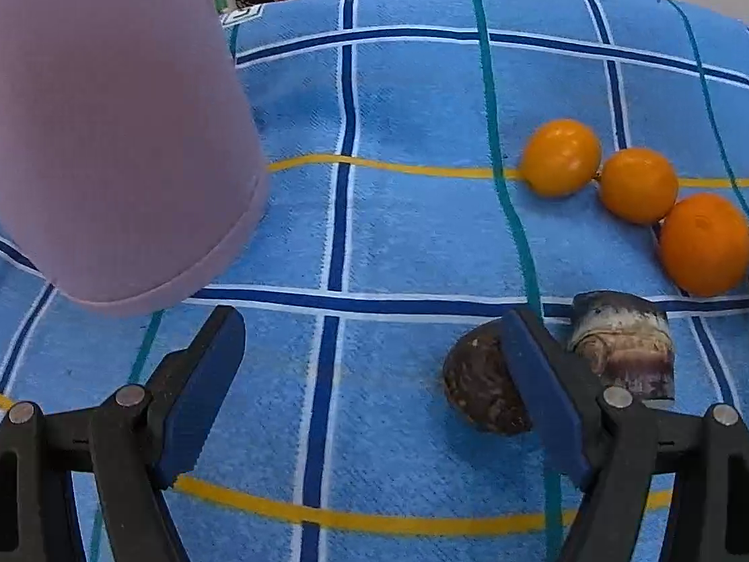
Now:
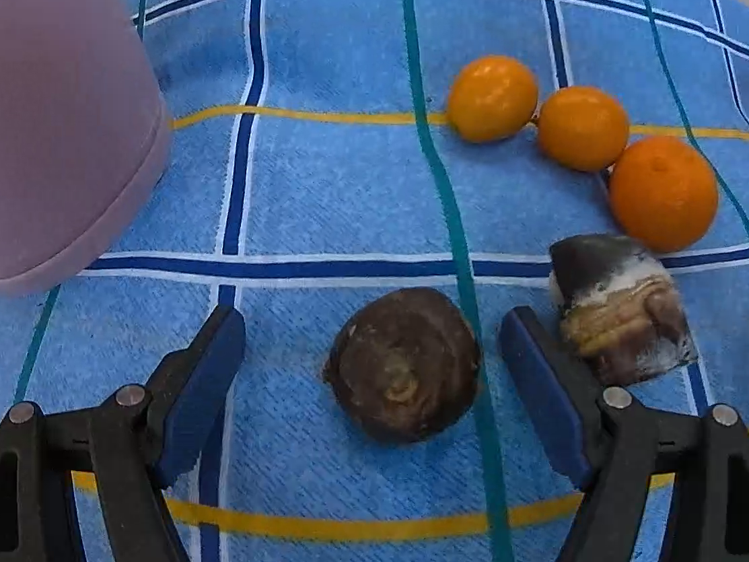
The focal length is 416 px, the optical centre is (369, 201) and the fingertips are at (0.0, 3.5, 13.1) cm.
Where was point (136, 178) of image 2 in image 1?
[244, 217]
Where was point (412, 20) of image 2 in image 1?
[491, 81]
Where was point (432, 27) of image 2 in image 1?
[508, 88]
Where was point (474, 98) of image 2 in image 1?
[546, 158]
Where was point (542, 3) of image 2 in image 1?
[604, 64]
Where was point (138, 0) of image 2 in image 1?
[228, 42]
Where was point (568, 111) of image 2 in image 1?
[626, 171]
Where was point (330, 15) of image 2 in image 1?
[416, 73]
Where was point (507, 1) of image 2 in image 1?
[573, 64]
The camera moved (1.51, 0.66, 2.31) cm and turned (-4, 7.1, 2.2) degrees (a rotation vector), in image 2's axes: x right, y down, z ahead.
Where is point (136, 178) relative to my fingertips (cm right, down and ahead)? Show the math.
In image 1: (244, 217)
Lens distortion: too large to triangulate
Depth by eye ≈ 14.5 cm
Right of the camera ≈ -9.2 cm
Down from the camera ≈ -0.9 cm
From the fingertips = (right, down, depth) - fingertips = (-9.2, -0.9, 14.5) - (0.0, 3.5, 13.1) = (-9.2, -4.4, 1.4) cm
Between the fingers? no
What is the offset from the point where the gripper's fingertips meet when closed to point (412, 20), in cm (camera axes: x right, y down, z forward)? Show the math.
In image 1: (491, 81)
Lens distortion: too large to triangulate
Depth by eye ≈ 18.6 cm
Right of the camera ≈ 2.1 cm
Down from the camera ≈ -8.7 cm
From the fingertips = (right, down, depth) - fingertips = (2.1, -8.7, 18.6) - (0.0, 3.5, 13.1) = (2.1, -12.2, 5.5) cm
Between the fingers? no
